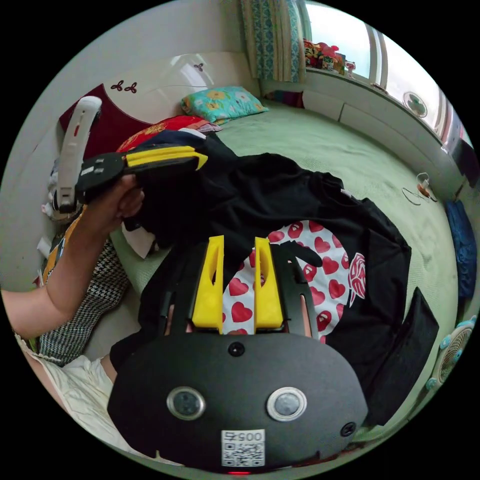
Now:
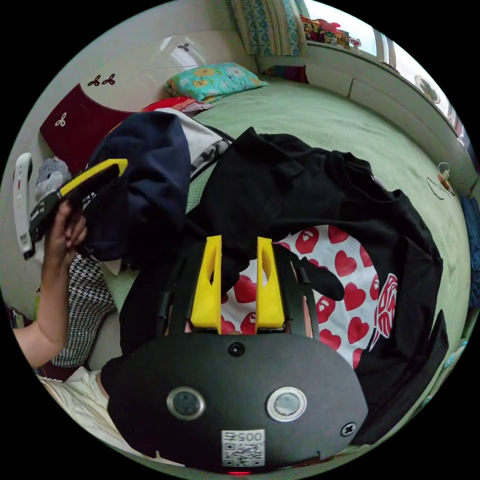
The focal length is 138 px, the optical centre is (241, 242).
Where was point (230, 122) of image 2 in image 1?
[238, 146]
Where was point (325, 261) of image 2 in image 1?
[307, 243]
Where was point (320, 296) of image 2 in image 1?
[306, 264]
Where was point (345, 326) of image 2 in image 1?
[326, 285]
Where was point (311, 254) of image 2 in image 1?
[298, 238]
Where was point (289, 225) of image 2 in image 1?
[283, 220]
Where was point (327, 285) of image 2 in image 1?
[310, 257]
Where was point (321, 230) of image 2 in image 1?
[304, 223]
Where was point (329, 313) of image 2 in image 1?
[313, 276]
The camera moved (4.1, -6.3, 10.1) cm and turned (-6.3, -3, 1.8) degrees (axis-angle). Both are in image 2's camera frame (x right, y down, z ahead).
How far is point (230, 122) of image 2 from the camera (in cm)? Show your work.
Same point in image 1: (238, 146)
Lens distortion: too large to triangulate
Estimated depth ≈ 37.1 cm
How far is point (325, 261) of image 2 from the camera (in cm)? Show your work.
Same point in image 1: (307, 243)
Lens distortion: too large to triangulate
Estimated depth ≈ 18.2 cm
